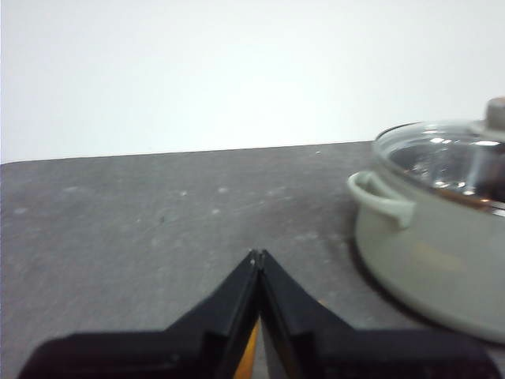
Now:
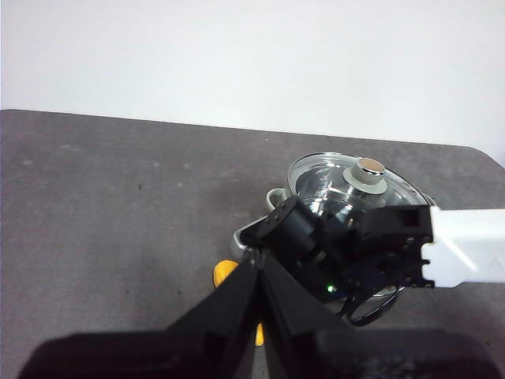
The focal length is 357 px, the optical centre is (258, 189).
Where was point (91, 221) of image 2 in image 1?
[93, 270]
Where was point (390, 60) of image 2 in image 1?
[455, 28]
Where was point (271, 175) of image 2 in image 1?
[334, 186]
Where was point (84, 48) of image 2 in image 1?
[87, 75]
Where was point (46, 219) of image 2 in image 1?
[28, 274]
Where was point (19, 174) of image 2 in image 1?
[6, 224]
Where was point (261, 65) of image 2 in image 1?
[297, 61]
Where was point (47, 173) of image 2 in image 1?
[43, 219]
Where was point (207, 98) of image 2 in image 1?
[237, 114]
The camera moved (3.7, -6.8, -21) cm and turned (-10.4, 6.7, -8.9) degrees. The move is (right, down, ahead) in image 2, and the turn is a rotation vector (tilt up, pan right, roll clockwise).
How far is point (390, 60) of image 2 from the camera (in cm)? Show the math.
In image 1: (455, 28)
Lens distortion: small
Without the rotation = (455, 28) rotated by (10.4, -6.7, 8.9) degrees = (447, -12)
Disparity in y = -12 - 60 = -72 px
Pixels from centre = -12 - 189 = -201 px
Depth = (focal length × move down - pixels from centre × move ahead) / disparity = (357 × (-6.8) - (-201) × (-21)) / (-72) = (-2427.6 - 4221) / (-72) = -6648.6 / (-72) = 92.3 cm
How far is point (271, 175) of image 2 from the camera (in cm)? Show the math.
In image 1: (334, 186)
Lens distortion: small
Without the rotation = (334, 186) rotated by (10.4, -6.7, 8.9) degrees = (297, 130)
Disparity in y = 130 - 175 = -45 px
Pixels from centre = 130 - 189 = -59 px
Depth = (focal length × move down - pixels from centre × move ahead) / disparity = (357 × (-6.8) - (-59) × (-21)) / (-45) = (-2427.6 - 1239) / (-45) = -3666.6 / (-45) = 81.5 cm
